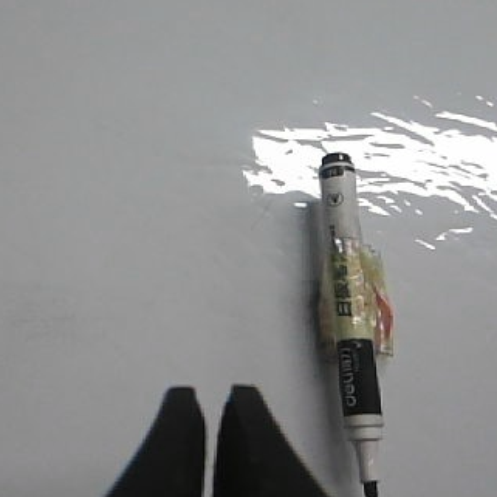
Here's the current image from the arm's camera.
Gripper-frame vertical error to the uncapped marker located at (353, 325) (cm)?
It's 7cm down.
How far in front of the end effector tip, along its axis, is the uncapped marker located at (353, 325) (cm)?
Roughly 16cm.
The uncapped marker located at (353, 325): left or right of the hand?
Right, no doubt.
